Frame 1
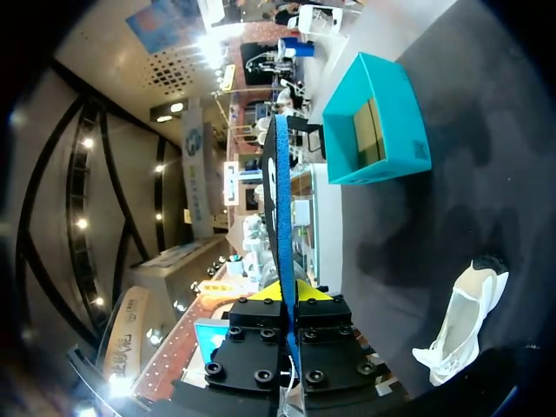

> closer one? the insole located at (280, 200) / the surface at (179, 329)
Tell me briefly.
The insole located at (280, 200), I think.
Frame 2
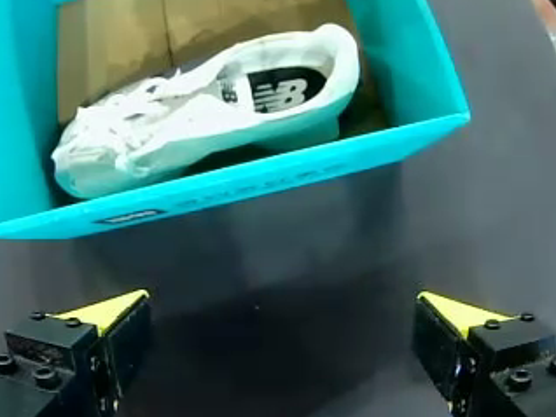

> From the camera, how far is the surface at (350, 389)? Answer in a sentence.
The surface at (350, 389) sits about 0.35 m away.
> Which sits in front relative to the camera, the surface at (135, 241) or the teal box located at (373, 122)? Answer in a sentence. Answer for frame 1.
It's the teal box located at (373, 122).
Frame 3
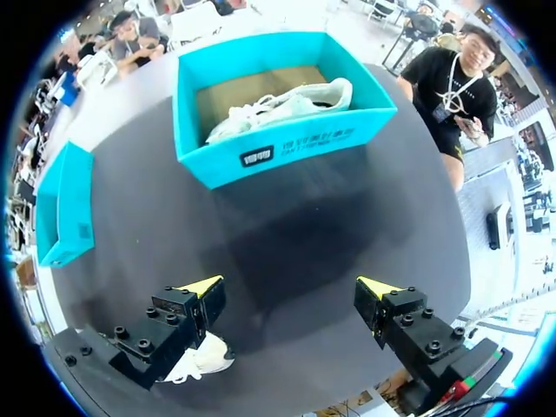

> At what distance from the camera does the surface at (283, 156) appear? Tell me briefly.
Roughly 0.32 m from the viewpoint.
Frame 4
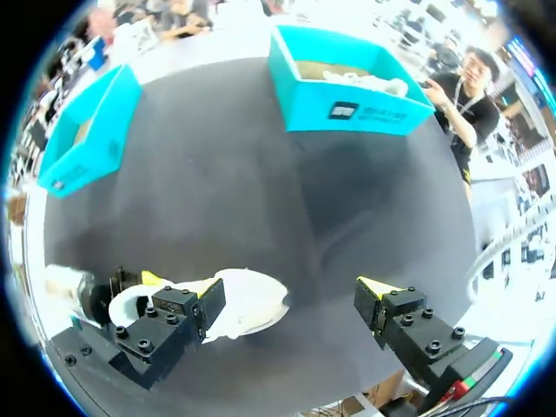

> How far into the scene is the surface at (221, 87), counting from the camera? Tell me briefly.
0.36 m from the camera.
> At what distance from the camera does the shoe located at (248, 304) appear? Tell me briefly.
About 0.22 m from the camera.
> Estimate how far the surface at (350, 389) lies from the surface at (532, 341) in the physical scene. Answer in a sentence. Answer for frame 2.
They're about 0.33 m apart.
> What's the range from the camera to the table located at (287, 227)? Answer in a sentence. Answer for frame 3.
It's about 0.34 m away.
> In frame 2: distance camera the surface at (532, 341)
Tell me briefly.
Maybe 0.06 m.
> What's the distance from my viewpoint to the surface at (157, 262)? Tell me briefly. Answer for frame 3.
Roughly 0.30 m.
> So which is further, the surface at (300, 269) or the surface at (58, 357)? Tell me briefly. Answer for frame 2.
Farther: the surface at (300, 269)
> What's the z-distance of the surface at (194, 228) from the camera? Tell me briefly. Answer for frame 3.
Somewhere near 0.32 m.
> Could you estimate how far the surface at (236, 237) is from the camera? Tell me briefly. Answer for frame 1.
Roughly 6.56 m from the viewpoint.
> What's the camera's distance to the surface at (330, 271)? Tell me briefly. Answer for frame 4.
Estimated at 0.32 m.
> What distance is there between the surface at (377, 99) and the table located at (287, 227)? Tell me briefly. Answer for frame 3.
~0.32 m
